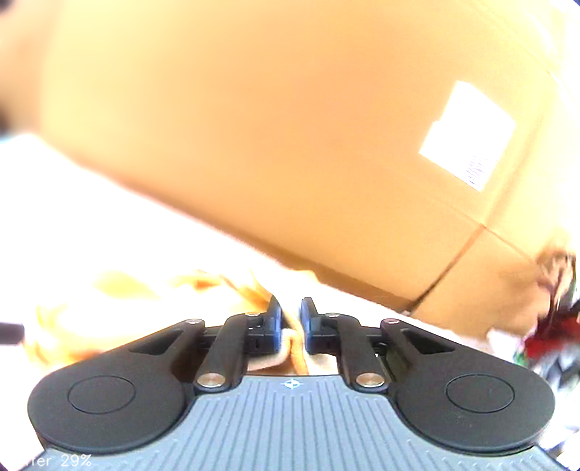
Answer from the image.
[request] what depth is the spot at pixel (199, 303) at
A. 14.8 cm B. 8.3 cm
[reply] A
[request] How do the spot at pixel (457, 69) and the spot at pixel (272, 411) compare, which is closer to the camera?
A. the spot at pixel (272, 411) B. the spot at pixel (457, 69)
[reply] A
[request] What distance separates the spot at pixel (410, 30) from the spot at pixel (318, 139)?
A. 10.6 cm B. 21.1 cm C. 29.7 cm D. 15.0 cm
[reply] D
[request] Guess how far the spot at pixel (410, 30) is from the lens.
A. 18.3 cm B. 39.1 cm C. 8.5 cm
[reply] A
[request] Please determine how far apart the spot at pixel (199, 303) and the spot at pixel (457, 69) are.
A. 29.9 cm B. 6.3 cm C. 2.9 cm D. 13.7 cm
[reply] A
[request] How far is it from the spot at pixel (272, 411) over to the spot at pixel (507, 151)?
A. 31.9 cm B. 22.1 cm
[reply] A
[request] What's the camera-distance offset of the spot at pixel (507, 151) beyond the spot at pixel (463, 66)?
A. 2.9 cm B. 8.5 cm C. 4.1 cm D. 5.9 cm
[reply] A
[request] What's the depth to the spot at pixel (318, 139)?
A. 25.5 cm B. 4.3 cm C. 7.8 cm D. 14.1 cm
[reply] A
